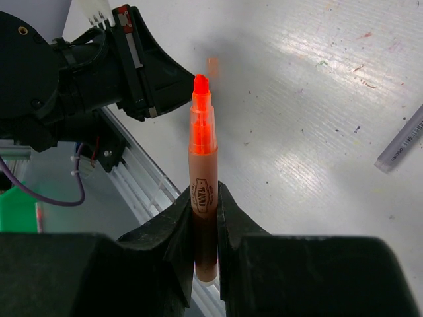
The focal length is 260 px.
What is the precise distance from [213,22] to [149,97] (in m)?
0.14

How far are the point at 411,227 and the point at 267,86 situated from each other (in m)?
0.18

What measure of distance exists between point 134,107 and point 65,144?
16.44 inches

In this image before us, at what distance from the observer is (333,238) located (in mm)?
35

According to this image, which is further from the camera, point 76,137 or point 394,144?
point 76,137

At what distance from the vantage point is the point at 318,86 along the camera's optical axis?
239 mm

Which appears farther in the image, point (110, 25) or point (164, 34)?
point (164, 34)

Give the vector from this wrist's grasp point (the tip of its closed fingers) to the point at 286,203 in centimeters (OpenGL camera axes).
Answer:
(7.5, -2.7, -10.6)

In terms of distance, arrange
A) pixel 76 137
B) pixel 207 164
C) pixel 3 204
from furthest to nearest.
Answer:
1. pixel 3 204
2. pixel 76 137
3. pixel 207 164

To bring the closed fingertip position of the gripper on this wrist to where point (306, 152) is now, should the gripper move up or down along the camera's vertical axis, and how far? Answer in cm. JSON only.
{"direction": "up", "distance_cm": 2.3}

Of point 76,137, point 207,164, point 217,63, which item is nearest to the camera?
point 207,164

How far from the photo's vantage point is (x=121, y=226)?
0.43 metres

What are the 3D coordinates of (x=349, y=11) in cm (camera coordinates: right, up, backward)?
(11.6, 12.7, -22.3)

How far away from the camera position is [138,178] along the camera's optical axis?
1.326 feet

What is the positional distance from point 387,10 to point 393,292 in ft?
0.82

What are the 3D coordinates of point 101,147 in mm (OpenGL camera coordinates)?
(-202, 17, -453)

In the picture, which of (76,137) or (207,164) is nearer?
(207,164)

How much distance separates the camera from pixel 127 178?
42.2cm

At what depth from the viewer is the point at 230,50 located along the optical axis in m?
0.30

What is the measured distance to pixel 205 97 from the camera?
0.270 ft

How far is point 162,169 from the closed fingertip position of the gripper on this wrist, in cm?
23.4

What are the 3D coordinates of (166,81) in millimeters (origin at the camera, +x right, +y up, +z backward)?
(-51, 78, -265)

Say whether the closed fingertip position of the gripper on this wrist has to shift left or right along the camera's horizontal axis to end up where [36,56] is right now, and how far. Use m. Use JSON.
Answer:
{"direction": "left", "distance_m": 0.100}

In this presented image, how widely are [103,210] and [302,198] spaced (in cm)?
36.4

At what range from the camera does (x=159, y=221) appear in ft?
0.30

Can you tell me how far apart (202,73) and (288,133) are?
139mm

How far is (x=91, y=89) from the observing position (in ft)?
0.72
